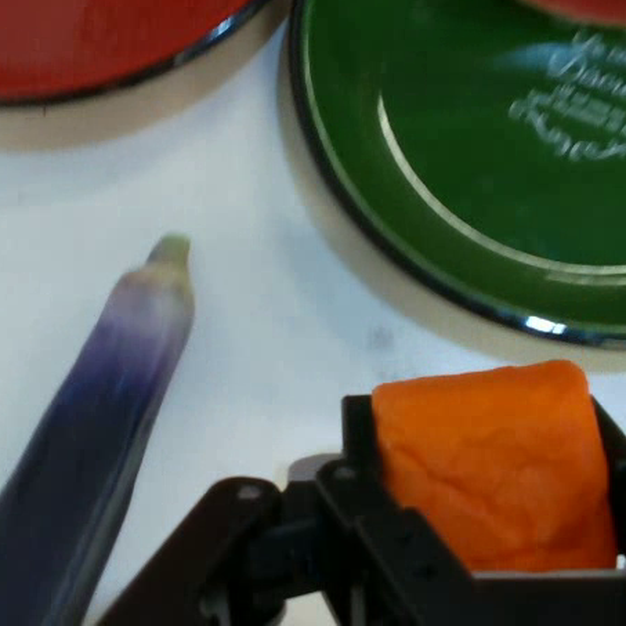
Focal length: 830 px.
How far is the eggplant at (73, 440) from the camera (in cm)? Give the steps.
Physical span ≈ 3.8 cm
Opposite edges: (38, 421), (137, 474)
Span in the image = √((137 − 38)² + (474 − 421)²) = 112 px
Distance from the camera = focal length × physical span / span in the image = 830 × 3.8 / 112 = 28.2 cm
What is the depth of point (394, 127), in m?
0.320
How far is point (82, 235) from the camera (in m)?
0.319
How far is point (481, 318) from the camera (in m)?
0.279
